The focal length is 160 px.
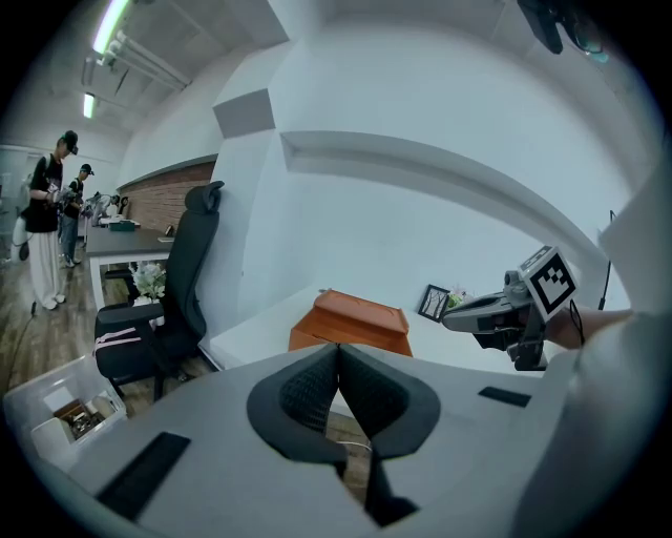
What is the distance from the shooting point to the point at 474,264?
0.688m

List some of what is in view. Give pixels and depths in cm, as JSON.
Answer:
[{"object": "container", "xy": [352, 321], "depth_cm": 40.6}]

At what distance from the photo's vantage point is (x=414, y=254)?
759 mm

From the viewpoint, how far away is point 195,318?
65.2 centimetres

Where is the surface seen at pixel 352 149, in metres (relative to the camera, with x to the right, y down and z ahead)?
(0.081, -0.657, 0.758)

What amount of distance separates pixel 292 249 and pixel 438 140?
0.930 metres

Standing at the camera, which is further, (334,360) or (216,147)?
(216,147)

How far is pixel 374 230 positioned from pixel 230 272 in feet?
2.629

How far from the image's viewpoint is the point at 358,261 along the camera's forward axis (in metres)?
0.825

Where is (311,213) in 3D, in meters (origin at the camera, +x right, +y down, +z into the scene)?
(-0.148, -0.306, 0.859)

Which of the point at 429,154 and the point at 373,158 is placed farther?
the point at 373,158

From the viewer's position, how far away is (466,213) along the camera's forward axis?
0.671m

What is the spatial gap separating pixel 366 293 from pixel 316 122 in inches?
36.82

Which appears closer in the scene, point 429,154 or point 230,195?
point 429,154

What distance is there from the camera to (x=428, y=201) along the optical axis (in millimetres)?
713

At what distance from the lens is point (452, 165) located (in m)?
0.607

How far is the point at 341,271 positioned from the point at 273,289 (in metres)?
0.459

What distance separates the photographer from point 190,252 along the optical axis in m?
0.587
